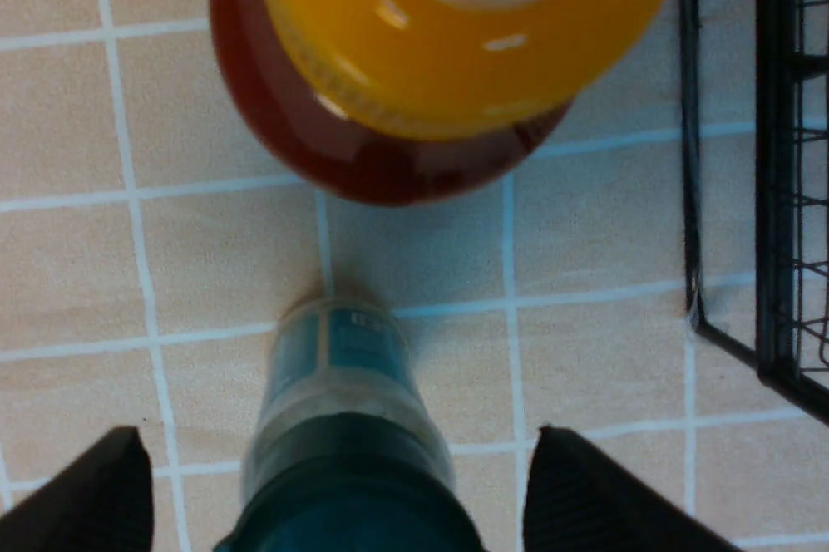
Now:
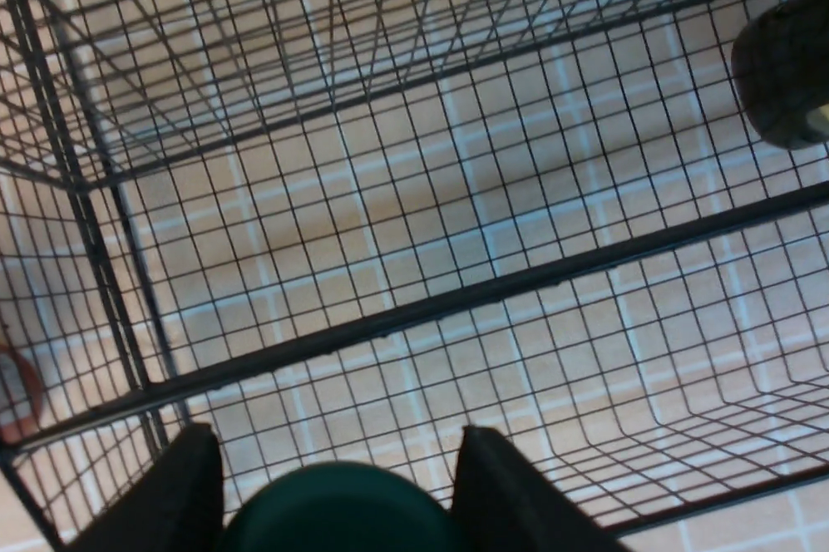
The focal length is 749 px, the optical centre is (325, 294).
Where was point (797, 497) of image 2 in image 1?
out of view
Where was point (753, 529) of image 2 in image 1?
out of view
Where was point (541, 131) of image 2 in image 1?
out of view
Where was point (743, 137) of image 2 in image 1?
out of view
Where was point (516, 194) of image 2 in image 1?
out of view
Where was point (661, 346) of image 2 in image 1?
out of view
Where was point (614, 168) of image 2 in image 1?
out of view
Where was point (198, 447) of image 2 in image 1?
on the gripper
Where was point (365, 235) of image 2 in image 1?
out of view
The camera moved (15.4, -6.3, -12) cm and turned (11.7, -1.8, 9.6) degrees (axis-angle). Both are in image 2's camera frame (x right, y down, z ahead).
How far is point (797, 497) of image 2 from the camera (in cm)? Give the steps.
In image 1: out of view, so can't triangulate
Depth ≈ 32.0 cm
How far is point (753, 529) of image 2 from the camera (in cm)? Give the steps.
In image 1: out of view, so can't triangulate
Depth ≈ 32.0 cm
